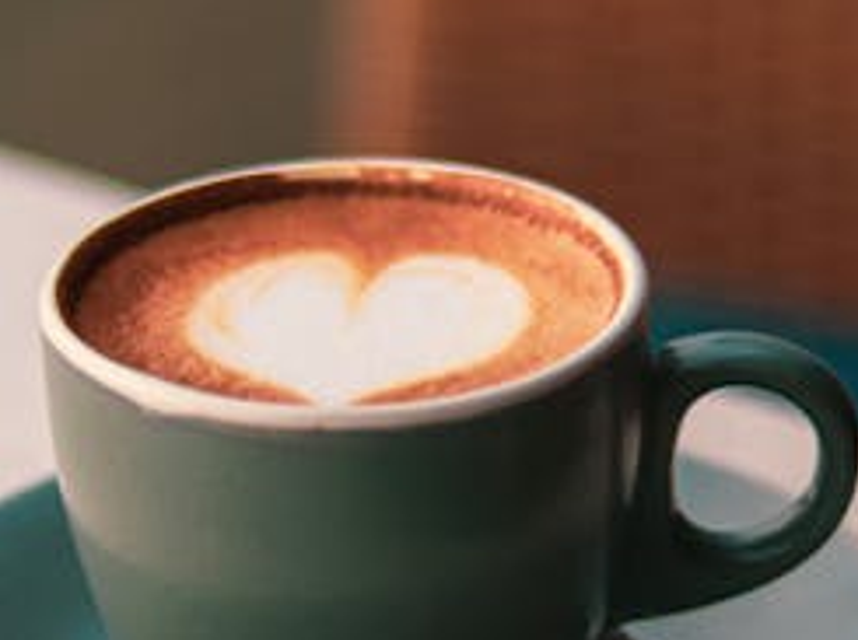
How long is the cup rim seen at (x=341, y=414)? Around 79 mm.
How far back from the lens is the teal ceramic cup seen at (x=400, y=554)? Around 643 mm.
Straight-line distance, the cup rim seen at (x=341, y=414) to the teal ceramic cup seen at (x=400, y=554)? Around 22 mm.
